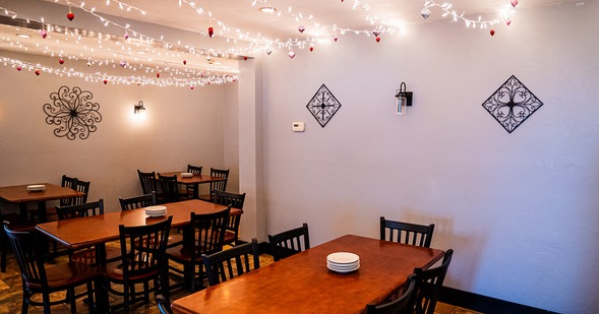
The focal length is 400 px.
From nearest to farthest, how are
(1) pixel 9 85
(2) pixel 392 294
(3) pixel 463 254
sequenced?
(2) pixel 392 294 < (3) pixel 463 254 < (1) pixel 9 85

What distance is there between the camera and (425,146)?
371 centimetres

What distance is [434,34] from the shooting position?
3.61 meters

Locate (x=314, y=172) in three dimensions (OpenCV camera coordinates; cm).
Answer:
(18, 18, 461)

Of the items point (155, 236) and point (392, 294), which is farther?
point (155, 236)

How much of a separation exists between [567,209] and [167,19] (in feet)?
12.6

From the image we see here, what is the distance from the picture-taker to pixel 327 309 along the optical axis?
1.80 meters

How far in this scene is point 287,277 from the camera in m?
2.21

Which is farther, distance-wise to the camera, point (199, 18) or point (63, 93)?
point (63, 93)

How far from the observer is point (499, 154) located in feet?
10.9

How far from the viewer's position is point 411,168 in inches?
150

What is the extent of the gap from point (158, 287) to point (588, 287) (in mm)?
3595

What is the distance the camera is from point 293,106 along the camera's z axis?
4764 mm

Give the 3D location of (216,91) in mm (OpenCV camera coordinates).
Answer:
(-1612, -1252, 7838)

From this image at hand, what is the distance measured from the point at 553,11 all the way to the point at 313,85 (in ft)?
7.70

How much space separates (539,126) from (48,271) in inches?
160

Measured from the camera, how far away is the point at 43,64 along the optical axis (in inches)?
225

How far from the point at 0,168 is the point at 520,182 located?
20.3ft

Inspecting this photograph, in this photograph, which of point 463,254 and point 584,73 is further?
point 463,254

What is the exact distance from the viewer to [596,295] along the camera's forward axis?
2948 mm

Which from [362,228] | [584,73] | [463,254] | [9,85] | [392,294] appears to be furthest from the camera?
[9,85]

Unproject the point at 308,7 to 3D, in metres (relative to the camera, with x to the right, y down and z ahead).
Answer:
(0.08, -1.22, 3.34)

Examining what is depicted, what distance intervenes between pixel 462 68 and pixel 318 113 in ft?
5.26
